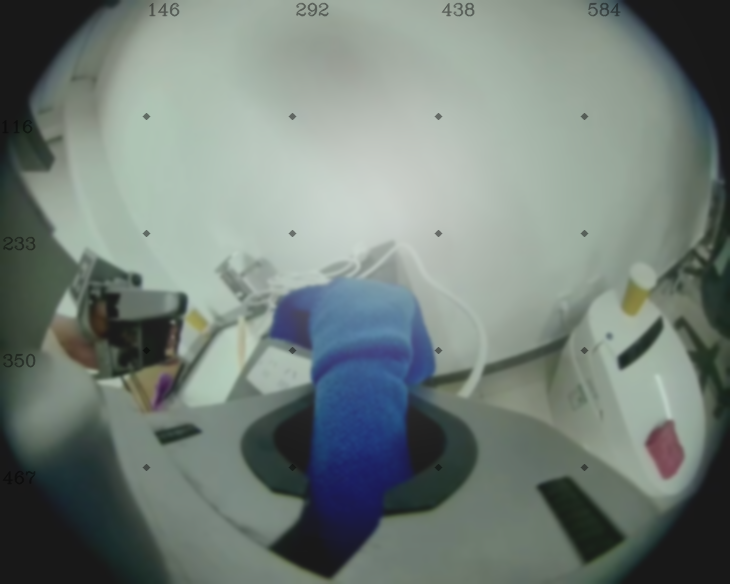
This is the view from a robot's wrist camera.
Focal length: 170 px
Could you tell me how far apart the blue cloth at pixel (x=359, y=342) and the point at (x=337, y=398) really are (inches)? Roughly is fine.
About 1 inch apart.
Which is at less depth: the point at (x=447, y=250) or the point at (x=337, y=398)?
The closer one is the point at (x=337, y=398).
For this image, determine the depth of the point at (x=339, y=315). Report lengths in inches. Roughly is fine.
The point at (x=339, y=315) sits about 3 inches away.
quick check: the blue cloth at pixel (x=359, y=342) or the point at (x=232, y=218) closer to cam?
Pretty sure it's the blue cloth at pixel (x=359, y=342).
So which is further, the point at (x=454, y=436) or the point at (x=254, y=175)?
The point at (x=254, y=175), I'd say.
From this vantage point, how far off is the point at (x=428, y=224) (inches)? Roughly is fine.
Its depth is about 17 inches.
